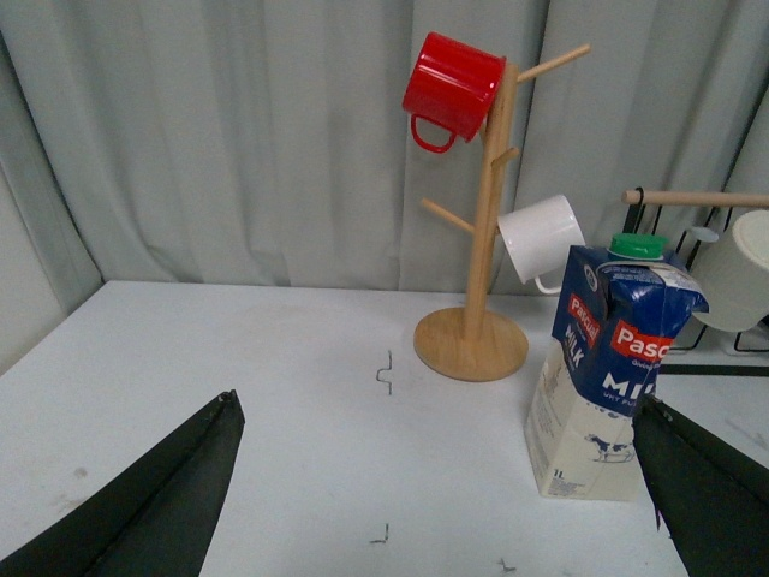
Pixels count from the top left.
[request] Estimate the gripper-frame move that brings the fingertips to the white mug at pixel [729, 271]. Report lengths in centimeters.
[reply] 30.4 centimeters right, 12.6 centimeters down, 30.4 centimeters forward
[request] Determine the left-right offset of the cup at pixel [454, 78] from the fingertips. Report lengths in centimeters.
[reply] 4.6 centimeters right
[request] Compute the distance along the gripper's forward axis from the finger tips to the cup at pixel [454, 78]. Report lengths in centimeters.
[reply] 32.6 centimeters
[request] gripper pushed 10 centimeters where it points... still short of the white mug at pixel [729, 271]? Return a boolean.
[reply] true
